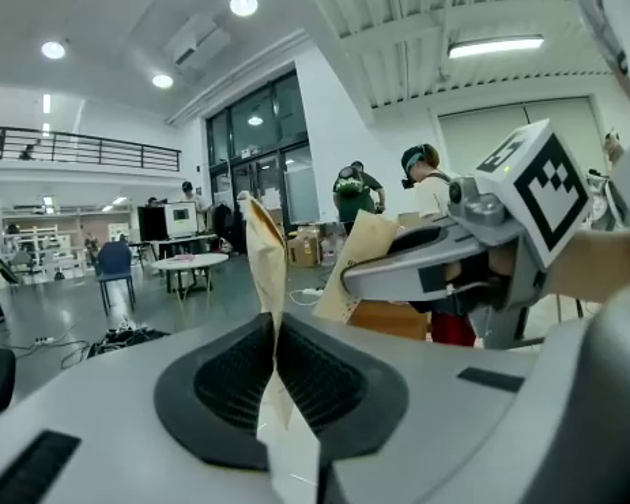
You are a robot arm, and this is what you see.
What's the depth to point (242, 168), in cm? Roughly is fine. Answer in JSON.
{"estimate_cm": 482}
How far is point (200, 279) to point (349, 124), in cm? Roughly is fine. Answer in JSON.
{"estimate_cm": 380}
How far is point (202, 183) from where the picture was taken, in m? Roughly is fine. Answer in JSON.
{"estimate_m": 5.07}
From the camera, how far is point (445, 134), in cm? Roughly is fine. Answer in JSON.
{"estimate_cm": 299}
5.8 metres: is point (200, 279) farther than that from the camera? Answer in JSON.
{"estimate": false}
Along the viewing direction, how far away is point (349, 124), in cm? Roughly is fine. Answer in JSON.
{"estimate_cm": 341}
